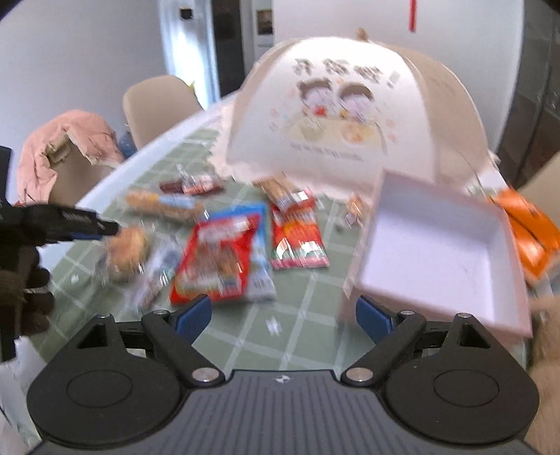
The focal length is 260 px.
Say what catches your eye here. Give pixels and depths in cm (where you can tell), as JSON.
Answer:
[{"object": "red snack bag", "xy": [217, 266], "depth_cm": 26.8}, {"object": "white mesh food cover", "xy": [350, 116]}]

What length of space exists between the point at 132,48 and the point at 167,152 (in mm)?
2091

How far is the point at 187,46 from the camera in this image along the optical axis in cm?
218.8

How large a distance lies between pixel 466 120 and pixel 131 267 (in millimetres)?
702

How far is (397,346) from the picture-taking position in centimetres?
6.7

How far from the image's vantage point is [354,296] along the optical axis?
0.219 meters

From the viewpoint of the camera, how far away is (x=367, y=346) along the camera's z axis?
9.15 inches

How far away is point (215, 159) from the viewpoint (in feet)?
1.590

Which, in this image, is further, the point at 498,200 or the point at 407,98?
the point at 407,98

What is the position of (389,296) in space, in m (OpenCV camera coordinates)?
(0.089, 0.050, 0.201)

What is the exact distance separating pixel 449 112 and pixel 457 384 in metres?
0.546

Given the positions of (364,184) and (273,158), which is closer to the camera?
(364,184)

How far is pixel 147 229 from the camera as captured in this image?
360mm

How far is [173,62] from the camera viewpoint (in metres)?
2.114

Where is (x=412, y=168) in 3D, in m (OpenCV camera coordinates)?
(0.198, -0.103, 0.355)

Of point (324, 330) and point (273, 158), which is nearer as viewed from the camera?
point (324, 330)

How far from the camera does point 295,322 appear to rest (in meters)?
0.256

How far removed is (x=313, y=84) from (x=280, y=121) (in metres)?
0.088
